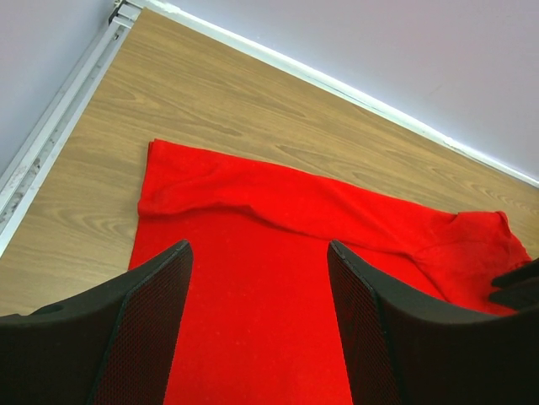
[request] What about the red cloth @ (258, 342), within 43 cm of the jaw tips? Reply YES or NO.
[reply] YES.
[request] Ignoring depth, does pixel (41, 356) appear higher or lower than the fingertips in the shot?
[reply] Lower.
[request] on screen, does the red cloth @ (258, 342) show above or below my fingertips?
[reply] Below.
